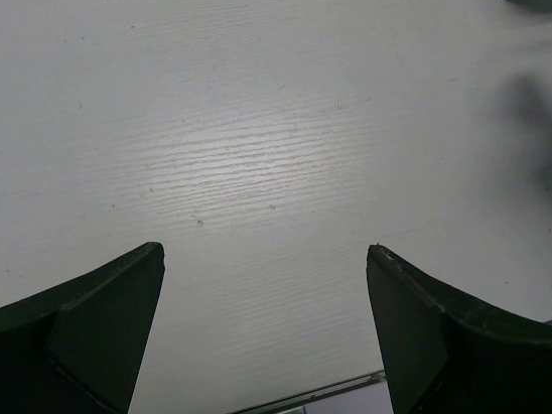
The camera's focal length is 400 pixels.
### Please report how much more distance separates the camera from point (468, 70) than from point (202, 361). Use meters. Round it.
0.06 m, approximately.

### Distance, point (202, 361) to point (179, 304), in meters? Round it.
I get 0.04 m.

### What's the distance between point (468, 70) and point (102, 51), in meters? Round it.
Roughly 0.30 m in a straight line.

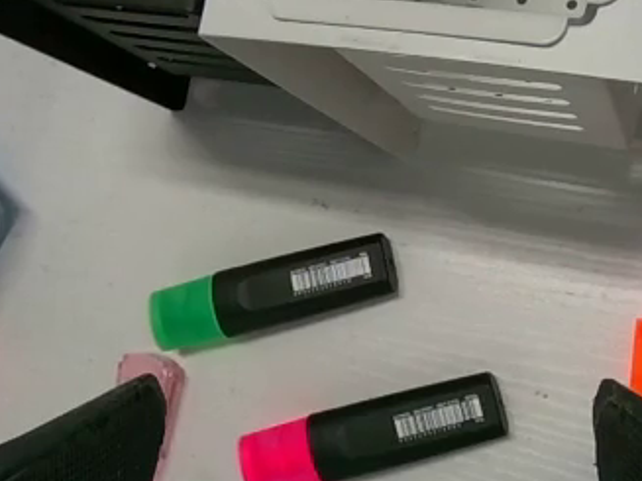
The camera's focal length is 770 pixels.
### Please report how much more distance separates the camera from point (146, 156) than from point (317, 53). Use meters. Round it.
0.13 m, approximately.

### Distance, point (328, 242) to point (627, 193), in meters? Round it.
I get 0.12 m.

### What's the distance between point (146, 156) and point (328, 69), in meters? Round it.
Roughly 0.15 m in a straight line.

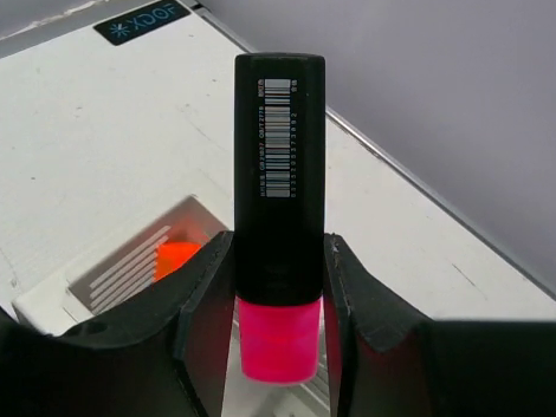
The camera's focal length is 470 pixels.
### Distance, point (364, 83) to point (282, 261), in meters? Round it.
I get 0.41 m.

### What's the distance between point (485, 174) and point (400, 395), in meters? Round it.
Roughly 0.49 m in a straight line.

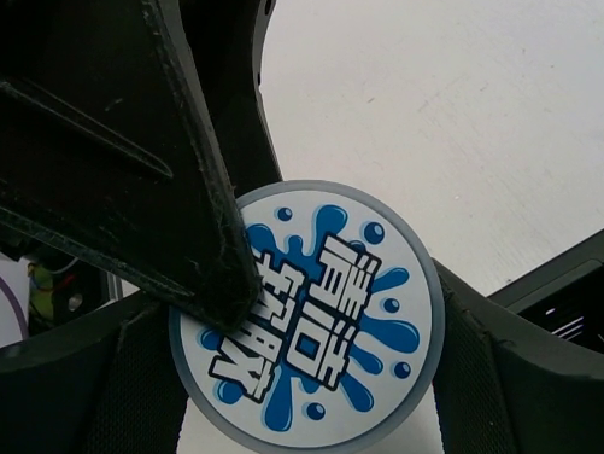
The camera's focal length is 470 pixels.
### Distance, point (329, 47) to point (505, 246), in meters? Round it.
I get 0.36 m.

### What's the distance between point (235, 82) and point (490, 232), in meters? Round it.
Roughly 0.28 m in a straight line.

